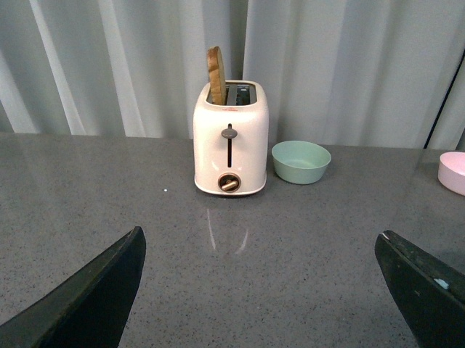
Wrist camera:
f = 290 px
What's the forward offset of the toaster at x=229, y=130 from the fingertips along the tool axis?
0.338 m.
Right or left: which way to slide the gripper toward the toaster at x=229, y=130?
Left.
